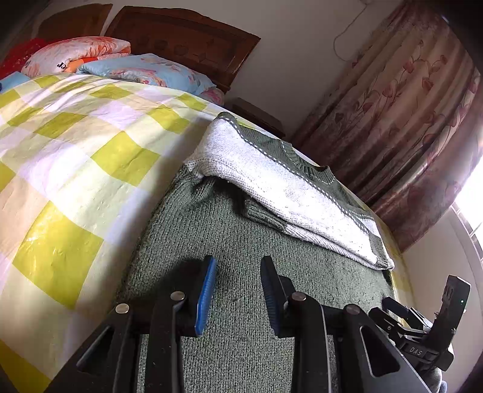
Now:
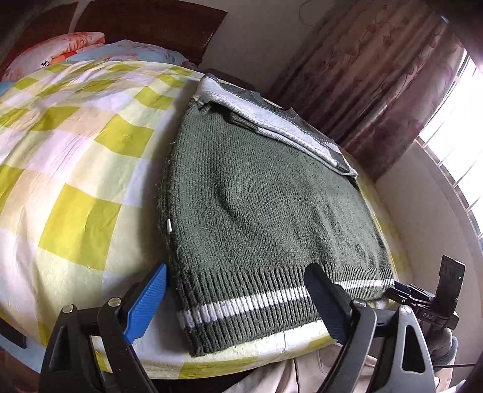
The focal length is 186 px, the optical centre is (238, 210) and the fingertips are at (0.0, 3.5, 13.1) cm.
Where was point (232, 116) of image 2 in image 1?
[248, 208]
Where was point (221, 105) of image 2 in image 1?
[231, 184]
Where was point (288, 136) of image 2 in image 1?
[328, 237]
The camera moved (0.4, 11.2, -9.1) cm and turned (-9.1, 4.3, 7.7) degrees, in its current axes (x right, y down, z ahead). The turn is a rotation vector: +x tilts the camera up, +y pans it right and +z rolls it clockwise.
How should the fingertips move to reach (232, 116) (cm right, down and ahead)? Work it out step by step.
Same point in image 1: (248, 208)
Lens distortion: too large to triangulate
Depth ~ 25.0 cm
Right of the camera ~ -0.8 cm
Down from the camera ~ -13.8 cm
Offset = (right, down, depth) - fingertips = (-0.8, -13.8, 25.0) - (0.0, 3.5, 13.1) = (-0.8, -17.3, 11.9) cm
Would closing now pinch that exact spot? no
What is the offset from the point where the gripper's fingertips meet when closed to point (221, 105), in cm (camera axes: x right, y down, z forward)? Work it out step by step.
Same point in image 1: (231, 184)
Lens distortion: too large to triangulate
Depth ~ 26.0 cm
Right of the camera ~ -2.6 cm
Down from the camera ~ -16.6 cm
Offset = (right, down, depth) - fingertips = (-2.6, -16.6, 26.0) - (0.0, 3.5, 13.1) = (-2.6, -20.1, 12.9) cm
Would closing now pinch that exact spot? no
